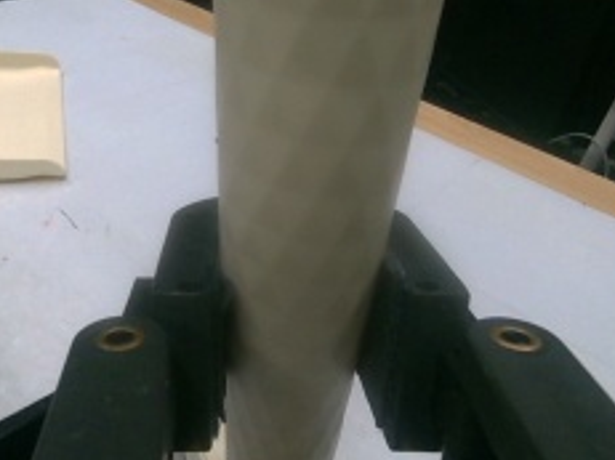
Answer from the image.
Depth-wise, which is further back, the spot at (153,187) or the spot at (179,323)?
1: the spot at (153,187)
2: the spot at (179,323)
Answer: 1
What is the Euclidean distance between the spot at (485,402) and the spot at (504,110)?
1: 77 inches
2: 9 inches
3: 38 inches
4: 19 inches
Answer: 1
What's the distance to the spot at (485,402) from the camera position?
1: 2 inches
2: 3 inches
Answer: 2
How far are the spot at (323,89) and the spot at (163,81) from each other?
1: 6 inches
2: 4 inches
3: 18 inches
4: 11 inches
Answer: 3
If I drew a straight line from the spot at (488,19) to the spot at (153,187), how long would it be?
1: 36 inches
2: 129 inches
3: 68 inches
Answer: 3
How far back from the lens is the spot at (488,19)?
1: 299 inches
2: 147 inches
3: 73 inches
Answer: 3
